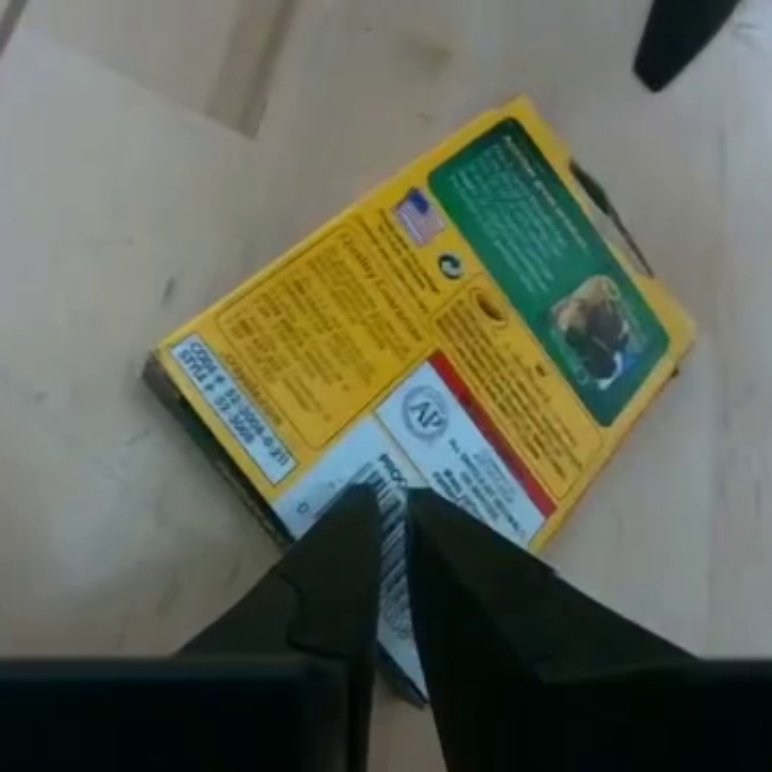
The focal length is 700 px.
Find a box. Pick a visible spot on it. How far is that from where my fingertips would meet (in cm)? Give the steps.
Where the fingertips would meet: pixel (392, 512), depth ≈ 11.0 cm
Box: pixel (442, 354), depth ≈ 12.5 cm
Ahead = object depth - fingertip depth = 12.5 - 11.0 = 1.5 cm
Right of the fingertips ≈ 1.0 cm
Down from the fingertips ≈ -2.6 cm
Distance = √(ahead² + right² + down²) = √(1.5² + 1.0² + (-2.6)²) = 3.2 cm
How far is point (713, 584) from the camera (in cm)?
16.0
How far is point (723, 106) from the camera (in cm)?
20.8
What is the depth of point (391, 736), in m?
0.115
